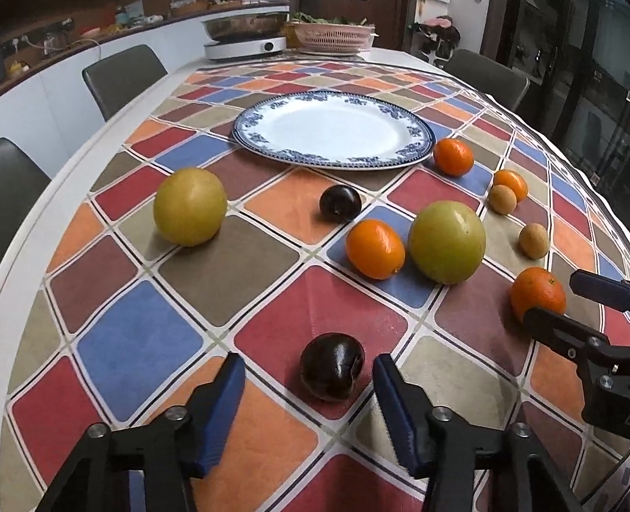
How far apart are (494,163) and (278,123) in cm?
25.9

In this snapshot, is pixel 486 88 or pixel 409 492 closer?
pixel 409 492

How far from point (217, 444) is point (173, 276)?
0.116m

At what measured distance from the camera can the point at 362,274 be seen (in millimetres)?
164

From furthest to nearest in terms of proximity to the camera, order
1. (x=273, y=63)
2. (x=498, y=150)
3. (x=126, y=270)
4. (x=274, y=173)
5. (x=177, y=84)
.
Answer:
(x=273, y=63)
(x=177, y=84)
(x=498, y=150)
(x=274, y=173)
(x=126, y=270)

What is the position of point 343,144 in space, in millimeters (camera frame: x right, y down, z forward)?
(28, -109, 263)

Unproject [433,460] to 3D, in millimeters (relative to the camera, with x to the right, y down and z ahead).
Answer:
(33, 54, 57)

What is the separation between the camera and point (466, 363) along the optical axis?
0.420 ft

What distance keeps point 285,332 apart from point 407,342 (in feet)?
0.208

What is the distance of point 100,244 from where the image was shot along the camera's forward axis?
0.585ft

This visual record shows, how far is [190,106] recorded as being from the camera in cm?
37.4

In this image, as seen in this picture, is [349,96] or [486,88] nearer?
[349,96]

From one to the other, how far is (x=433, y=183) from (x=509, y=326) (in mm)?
141

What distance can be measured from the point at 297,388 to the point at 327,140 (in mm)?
231

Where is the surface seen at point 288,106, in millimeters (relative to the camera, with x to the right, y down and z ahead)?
(-32, -193, 328)

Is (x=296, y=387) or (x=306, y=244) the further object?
(x=306, y=244)

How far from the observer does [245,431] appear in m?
0.105

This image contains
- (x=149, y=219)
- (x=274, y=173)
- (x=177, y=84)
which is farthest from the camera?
(x=177, y=84)

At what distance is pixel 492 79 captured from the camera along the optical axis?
603 millimetres

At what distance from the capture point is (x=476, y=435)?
0.203ft

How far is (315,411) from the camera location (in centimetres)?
11.3

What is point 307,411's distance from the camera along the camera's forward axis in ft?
0.369

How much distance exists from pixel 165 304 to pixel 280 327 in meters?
0.070
